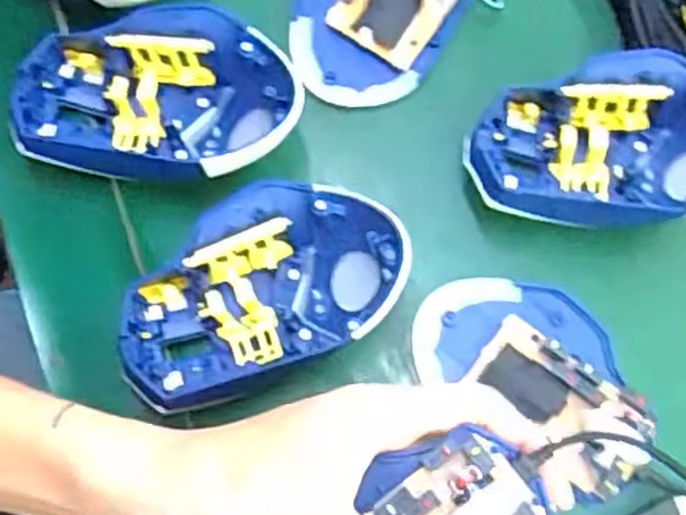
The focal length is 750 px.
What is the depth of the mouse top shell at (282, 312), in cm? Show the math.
Edge pixels: (119, 355), (401, 221)
True size ≈ 13.1 cm
Size in the image = √((401 − 119)² + (355 − 221)²) = 312 px
Distance = focal length × true size ÷ size in the image = 750 × 13.1 ÷ 312 = 31.5 cm
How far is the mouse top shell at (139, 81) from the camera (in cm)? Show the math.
Edge pixels: (10, 92), (304, 91)
True size ≈ 12.8 cm
Size in the image = √((304 − 10)² + (92 − 91)²) = 294 px
Distance = focal length × true size ÷ size in the image = 750 × 12.8 ÷ 294 = 32.7 cm
